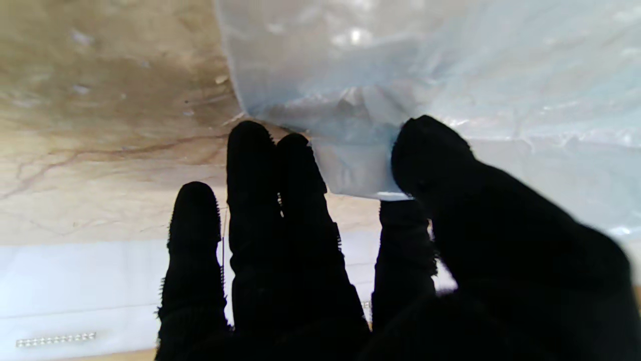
<question>So how far away from us is the surface at column 592, row 45 in this picture in mm? A rough figure will do. Just the number.</question>
<answer>76</answer>
<question>So how far away from us is the surface at column 143, row 173 in this picture in mm? A rough figure will do. Just the number.</question>
<answer>152</answer>
<question>So how far away from us is the surface at column 83, row 130 in this picture in mm? A rough figure will do. Just the number.</question>
<answer>109</answer>
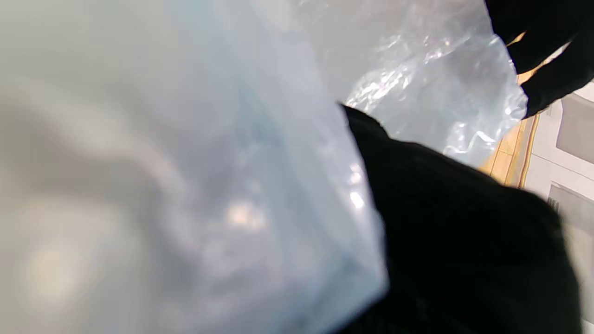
<question>So how far away from us is the surface at column 562, row 150 in this picture in mm? A rough figure will do. Just the number.</question>
<answer>473</answer>
<question>So how far away from us is the surface at column 576, row 183 in this picture in mm? A rough figure will do. Just the number.</question>
<answer>439</answer>
<question>So how far away from us is the surface at column 572, row 175 in this picture in mm? A rough figure will do. Just the number.</question>
<answer>447</answer>
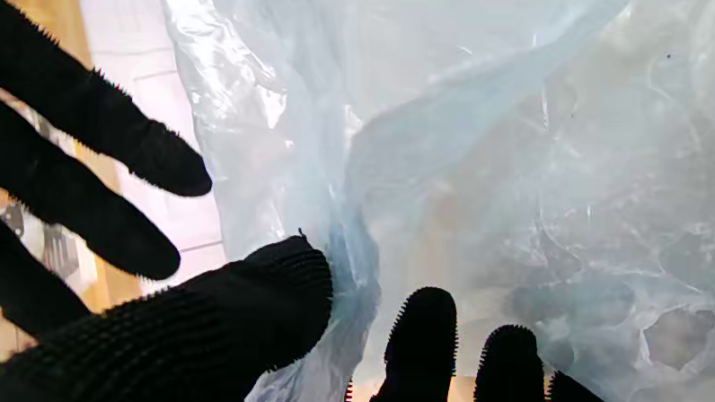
<question>So how far away from us is the surface at column 104, row 300 in this picture in mm? A rough figure will do. Just the number.</question>
<answer>506</answer>
<question>So how far away from us is the surface at column 160, row 254 in this picture in mm? A rough figure will do. Just the number.</question>
<answer>163</answer>
<question>So how far away from us is the surface at column 128, row 60 in this picture in mm? A rough figure will do. Just the number.</question>
<answer>712</answer>
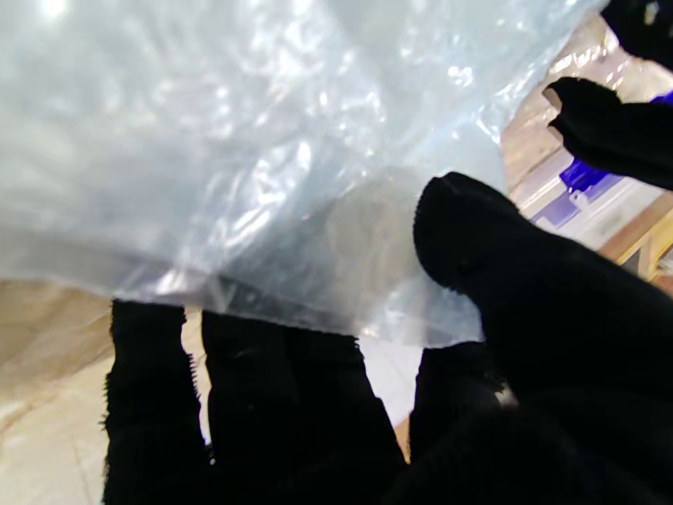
<question>So how far away from us is the surface at column 31, row 315 in this picture in mm? A rough figure will do. Just the number.</question>
<answer>121</answer>
<question>So how far away from us is the surface at column 34, row 351 in this picture in mm? A rough figure will do. Just the number.</question>
<answer>137</answer>
<question>So how far away from us is the surface at column 79, row 440 in this picture in mm? A rough figure will do. Just the number.</question>
<answer>221</answer>
